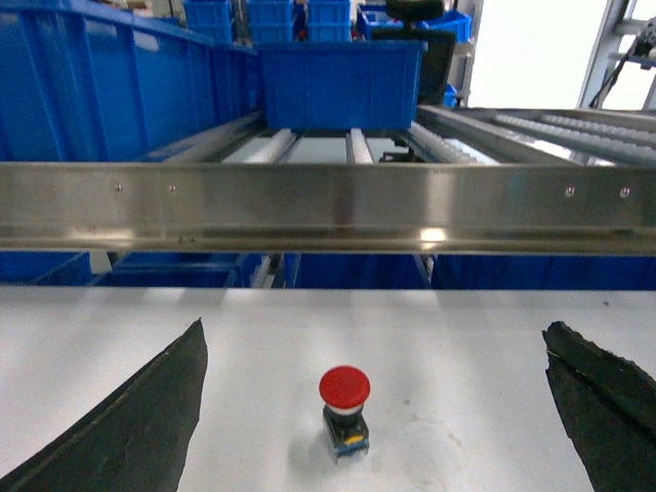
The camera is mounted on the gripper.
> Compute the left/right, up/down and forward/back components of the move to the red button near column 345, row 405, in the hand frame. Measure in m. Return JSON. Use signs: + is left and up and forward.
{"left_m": 0.001, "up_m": -0.172, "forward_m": 0.125}
